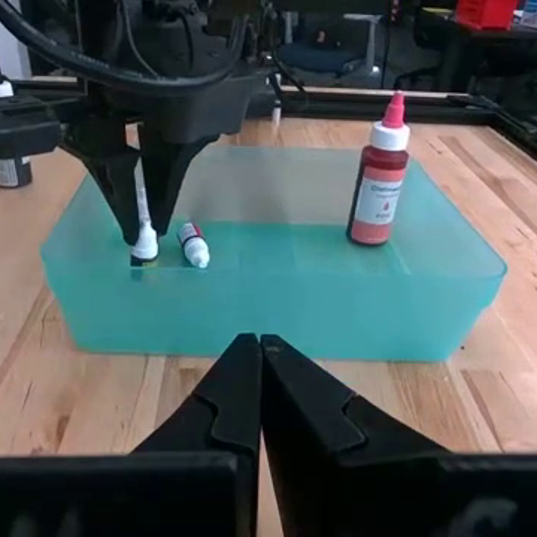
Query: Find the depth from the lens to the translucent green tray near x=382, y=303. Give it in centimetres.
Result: 26.0
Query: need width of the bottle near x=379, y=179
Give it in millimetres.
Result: 32
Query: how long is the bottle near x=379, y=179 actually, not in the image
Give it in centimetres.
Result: 11.7
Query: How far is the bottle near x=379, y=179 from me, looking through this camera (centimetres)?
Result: 36.7
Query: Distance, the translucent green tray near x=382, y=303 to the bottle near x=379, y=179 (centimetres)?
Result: 14.2
